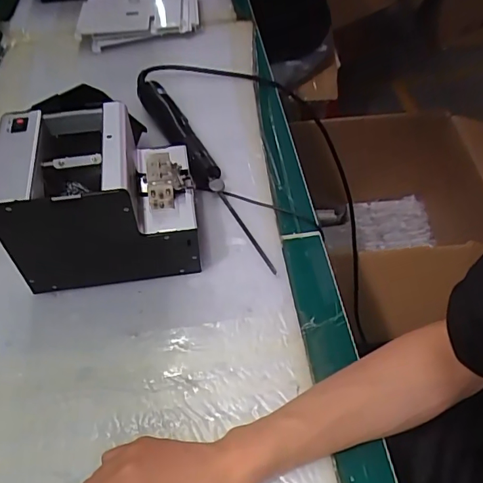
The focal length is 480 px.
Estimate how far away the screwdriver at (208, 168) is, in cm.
59.1
